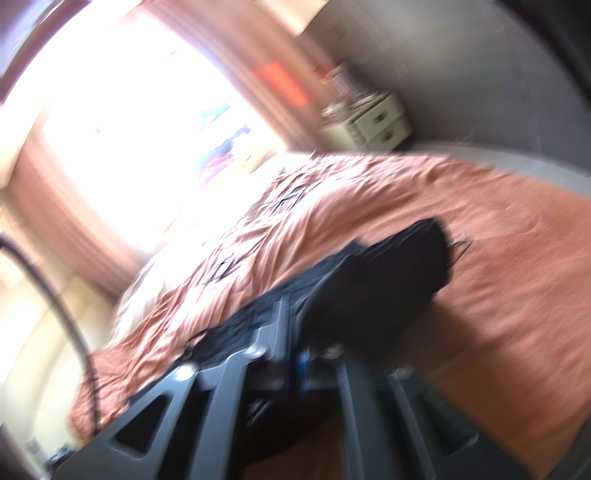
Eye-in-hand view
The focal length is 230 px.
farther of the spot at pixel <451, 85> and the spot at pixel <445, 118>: the spot at pixel <445, 118>
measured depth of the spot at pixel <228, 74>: 111 centimetres
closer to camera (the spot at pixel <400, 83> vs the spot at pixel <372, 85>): the spot at pixel <400, 83>
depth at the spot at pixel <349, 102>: 133 centimetres
